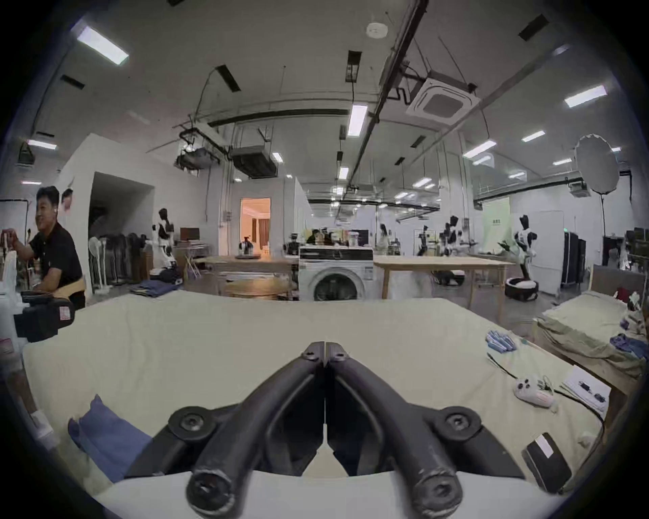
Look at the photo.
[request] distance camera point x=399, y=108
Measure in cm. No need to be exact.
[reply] 451 cm
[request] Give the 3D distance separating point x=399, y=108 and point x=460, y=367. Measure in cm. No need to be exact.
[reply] 680 cm
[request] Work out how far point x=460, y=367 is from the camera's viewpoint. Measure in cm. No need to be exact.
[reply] 38 cm
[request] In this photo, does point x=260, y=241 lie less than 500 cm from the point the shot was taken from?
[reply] No
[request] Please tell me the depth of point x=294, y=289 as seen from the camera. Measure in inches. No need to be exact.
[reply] 71 in
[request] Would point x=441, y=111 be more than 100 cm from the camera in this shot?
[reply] Yes
